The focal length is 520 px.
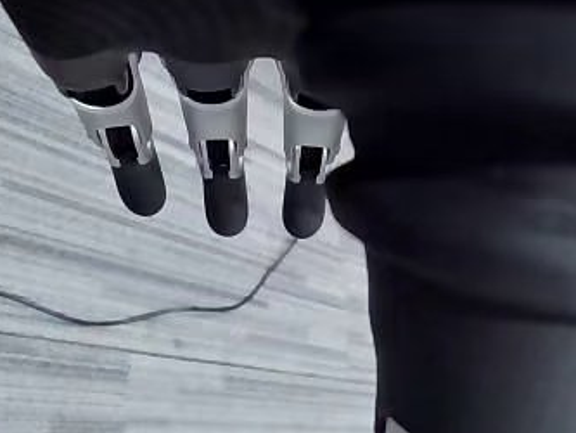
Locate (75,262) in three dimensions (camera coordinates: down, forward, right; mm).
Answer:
(57, 638, -251)

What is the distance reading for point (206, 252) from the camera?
78.3 centimetres

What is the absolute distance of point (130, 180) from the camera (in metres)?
0.17

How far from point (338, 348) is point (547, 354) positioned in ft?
2.93

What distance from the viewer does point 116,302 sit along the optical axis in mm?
664

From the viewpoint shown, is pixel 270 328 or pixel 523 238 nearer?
pixel 523 238

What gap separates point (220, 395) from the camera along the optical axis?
73.3 centimetres

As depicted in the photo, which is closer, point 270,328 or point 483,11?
point 483,11

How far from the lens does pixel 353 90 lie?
0.06 meters

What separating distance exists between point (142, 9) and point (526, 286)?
0.207ft

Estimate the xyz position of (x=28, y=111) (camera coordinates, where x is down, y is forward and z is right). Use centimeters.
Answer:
(-11.4, 65.0, -29.5)

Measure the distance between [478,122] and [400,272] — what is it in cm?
1.8

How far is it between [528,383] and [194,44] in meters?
0.07

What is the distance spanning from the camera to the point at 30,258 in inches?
23.79

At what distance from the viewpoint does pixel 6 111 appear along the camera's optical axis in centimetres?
63.1

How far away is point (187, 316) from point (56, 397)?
20.2 cm

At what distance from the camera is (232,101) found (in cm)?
13.6

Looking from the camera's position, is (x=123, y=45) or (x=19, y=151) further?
(x=19, y=151)

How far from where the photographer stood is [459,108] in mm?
57

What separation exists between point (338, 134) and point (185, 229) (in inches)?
26.14

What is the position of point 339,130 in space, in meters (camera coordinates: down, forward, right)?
(-0.019, 0.123, 0.012)

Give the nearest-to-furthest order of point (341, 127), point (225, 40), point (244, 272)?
point (225, 40) < point (341, 127) < point (244, 272)

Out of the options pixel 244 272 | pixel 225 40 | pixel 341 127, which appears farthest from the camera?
pixel 244 272
